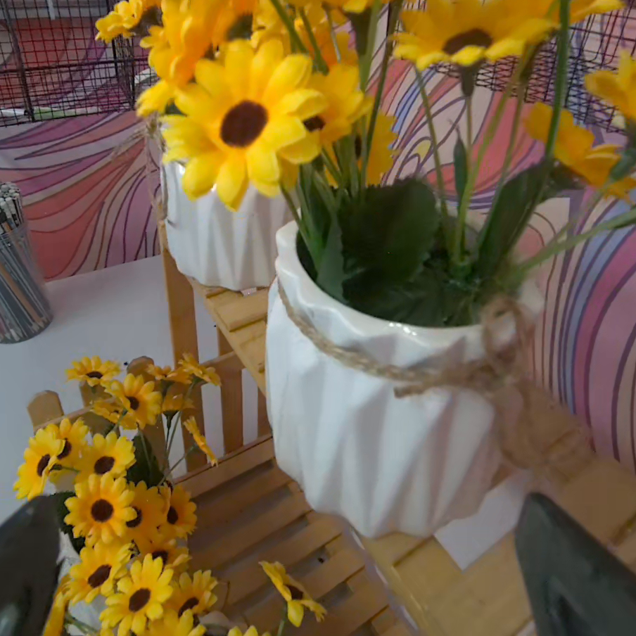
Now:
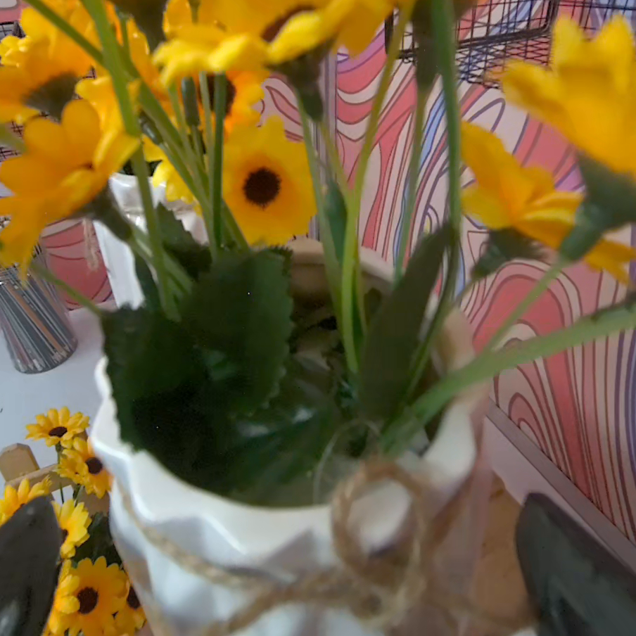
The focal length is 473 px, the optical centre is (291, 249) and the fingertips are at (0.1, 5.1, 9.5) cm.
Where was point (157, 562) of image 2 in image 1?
[342, 377]
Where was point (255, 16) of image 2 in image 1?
[439, 31]
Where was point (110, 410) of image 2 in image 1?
[310, 283]
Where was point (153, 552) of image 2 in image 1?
[339, 370]
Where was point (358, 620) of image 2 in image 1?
[482, 396]
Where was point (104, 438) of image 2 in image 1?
[316, 308]
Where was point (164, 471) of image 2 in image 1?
[363, 314]
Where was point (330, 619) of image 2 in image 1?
[466, 407]
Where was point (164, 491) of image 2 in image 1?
[368, 322]
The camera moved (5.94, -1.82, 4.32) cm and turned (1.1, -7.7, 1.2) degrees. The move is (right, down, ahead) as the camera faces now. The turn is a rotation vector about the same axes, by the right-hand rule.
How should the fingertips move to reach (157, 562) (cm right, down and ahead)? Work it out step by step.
Same point in image 1: (342, 377)
Lens distortion: small
Corrected for the turn = (342, 377) rotated by (-1.1, 7.7, -1.2) degrees = (411, 388)
Parallax in x = 411 - 157 = 254 px
Pixels from centre = 411 - 291 = 120 px
Depth = (focal length · move right - pixels from centre · move ahead) / parallax = (473 · 5.94 - 120 · 4.32) / 254 = (2809.62 - 518.4) / 254 = 2291.22 / 254 = 9.0 cm
Right of the camera ≈ -2.6 cm
Down from the camera ≈ 5.6 cm
Offset = (right, down, depth) - fingertips = (-2.6, 5.6, 9.0) - (0.1, 5.1, 9.5) = (-2.7, 0.5, -0.5) cm
Between the fingers? maybe
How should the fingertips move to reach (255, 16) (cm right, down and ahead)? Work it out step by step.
Same point in image 1: (439, 31)
Lens distortion: small
Corrected for the turn = (439, 31) rotated by (-1.1, 7.7, -1.2) degrees = (506, 27)
Parallax in x = 506 - 255 = 251 px
Pixels from centre = 506 - 291 = 215 px
Depth = (focal length · move right - pixels from centre · move ahead) / parallax = (473 · 5.94 - 215 · 4.32) / 251 = (2809.62 - 928.8) / 251 = 1880.82 / 251 = 7.5 cm
Right of the camera ≈ -0.6 cm
Down from the camera ≈ -3.4 cm
Offset = (right, down, depth) - fingertips = (-0.6, -3.4, 7.5) - (0.1, 5.1, 9.5) = (-0.7, -8.5, -2.0) cm
Between the fingers? no
